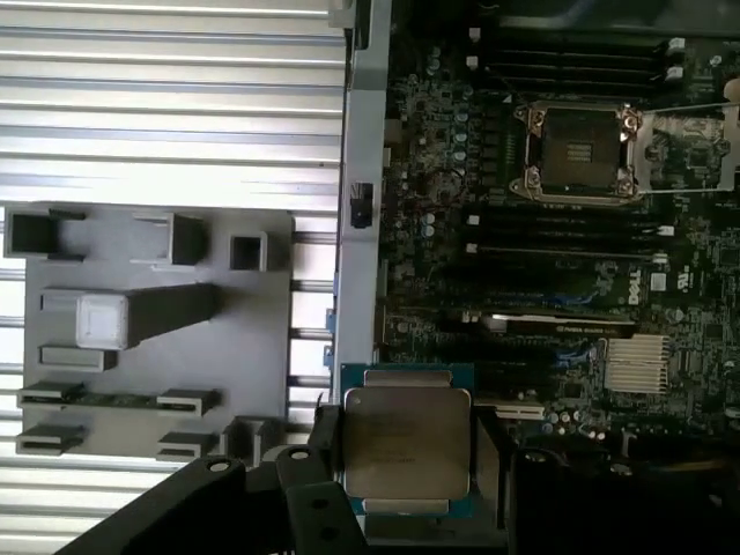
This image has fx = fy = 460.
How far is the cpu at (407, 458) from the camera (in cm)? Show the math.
Physical size ≈ 4.5 cm
Endpoints: (406, 515), (410, 386)
Apparent size = √((410 − 406)² + (515 − 386)²) = 129 px
Depth = focal length × physical size ÷ apparent size = 460 × 4.5 ÷ 129 = 16.0 cm
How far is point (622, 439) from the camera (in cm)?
35.2
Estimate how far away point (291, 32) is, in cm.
36.7
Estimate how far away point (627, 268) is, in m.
0.350
